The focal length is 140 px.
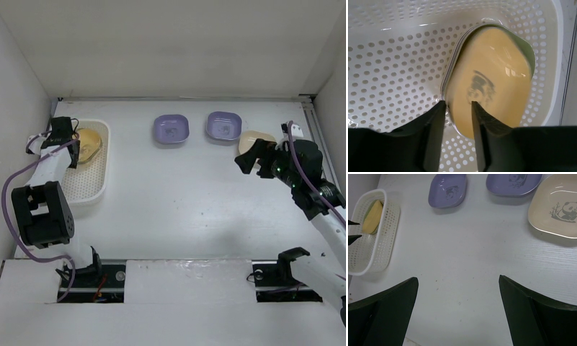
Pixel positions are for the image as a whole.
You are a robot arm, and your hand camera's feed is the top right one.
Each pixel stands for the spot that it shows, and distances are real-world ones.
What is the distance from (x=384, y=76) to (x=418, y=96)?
0.06 m

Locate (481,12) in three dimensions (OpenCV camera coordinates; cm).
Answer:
(2.8, -11.7, 21.6)

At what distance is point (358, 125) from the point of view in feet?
0.63

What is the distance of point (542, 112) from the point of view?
0.24 metres

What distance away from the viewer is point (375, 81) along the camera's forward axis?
186 millimetres

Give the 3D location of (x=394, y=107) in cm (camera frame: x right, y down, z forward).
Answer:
(-10.3, 2.9, 20.6)

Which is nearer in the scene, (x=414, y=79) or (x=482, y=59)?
(x=482, y=59)

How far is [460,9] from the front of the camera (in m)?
0.19

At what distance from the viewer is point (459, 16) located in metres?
0.20

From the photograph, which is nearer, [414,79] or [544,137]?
[544,137]

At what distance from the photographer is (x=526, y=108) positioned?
26.4cm

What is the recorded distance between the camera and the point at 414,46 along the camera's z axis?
7.62 inches

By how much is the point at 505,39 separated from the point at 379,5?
0.465 ft

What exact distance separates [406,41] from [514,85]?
168 millimetres

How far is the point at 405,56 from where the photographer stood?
0.19m

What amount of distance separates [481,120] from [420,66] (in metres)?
0.15

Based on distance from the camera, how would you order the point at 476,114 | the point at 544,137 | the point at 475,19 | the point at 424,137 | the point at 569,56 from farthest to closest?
the point at 569,56, the point at 475,19, the point at 476,114, the point at 424,137, the point at 544,137
